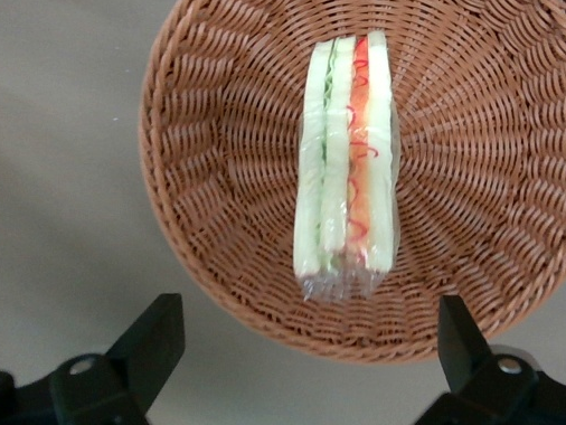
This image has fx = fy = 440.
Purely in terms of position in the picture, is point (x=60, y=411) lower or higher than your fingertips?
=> In the picture, point (x=60, y=411) appears lower than the fingertips.
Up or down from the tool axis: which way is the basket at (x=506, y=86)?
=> The gripper should go up.
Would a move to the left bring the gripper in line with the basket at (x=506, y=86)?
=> no
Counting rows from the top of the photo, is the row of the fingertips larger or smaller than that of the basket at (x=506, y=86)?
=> The row number is larger for the fingertips.
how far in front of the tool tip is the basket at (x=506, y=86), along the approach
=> 14.1 cm along the approach axis.
